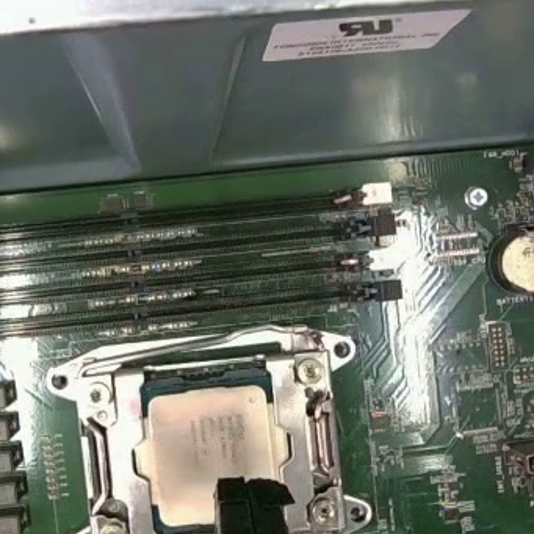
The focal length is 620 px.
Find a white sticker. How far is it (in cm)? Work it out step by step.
Pixel: (360, 35)
Opposite edges: (268, 42), (451, 28)
Apparent span = √((451 − 268)² + (42 − 28)²) = 184 px
Real span ≈ 2.9 cm
Distance = focal length × real span / apparent span = 620 × 2.9 / 184 = 9.8 cm
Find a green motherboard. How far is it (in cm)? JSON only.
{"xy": [472, 367], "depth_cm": 21.2}
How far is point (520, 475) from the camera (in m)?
0.213
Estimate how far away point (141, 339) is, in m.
0.205
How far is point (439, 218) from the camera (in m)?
0.212
